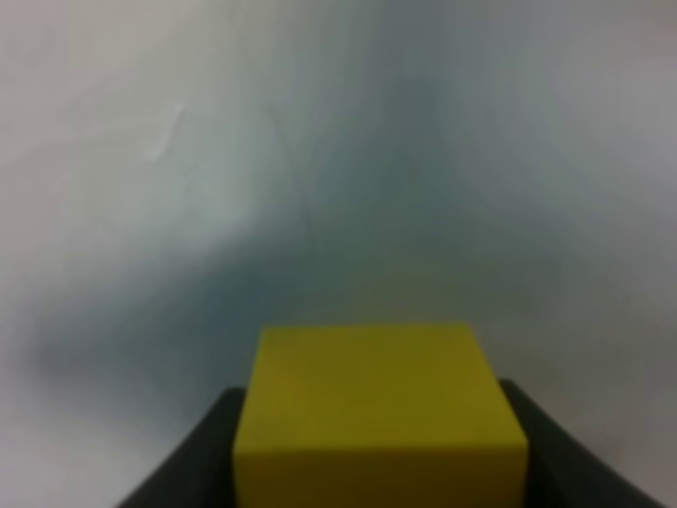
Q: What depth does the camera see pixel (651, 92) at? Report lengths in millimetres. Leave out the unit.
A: 137
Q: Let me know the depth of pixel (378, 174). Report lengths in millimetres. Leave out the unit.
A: 139
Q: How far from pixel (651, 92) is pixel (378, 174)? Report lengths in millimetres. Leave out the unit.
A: 60
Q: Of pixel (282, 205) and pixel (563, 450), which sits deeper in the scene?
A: pixel (282, 205)
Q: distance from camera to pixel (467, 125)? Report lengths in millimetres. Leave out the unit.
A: 137
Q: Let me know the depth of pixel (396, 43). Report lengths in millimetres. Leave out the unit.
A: 134
